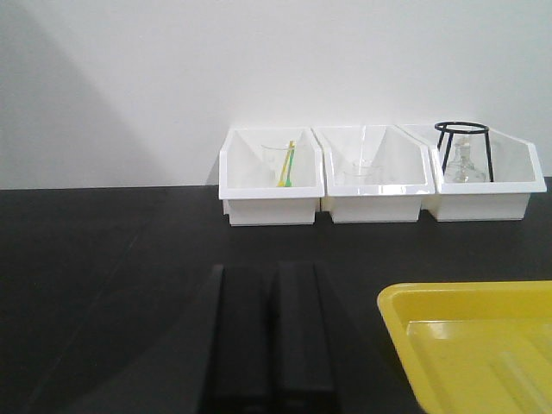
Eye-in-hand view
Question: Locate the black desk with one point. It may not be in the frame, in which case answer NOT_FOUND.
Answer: (111, 259)

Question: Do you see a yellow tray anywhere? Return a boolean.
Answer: True

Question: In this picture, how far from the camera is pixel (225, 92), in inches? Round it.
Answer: 31 in.

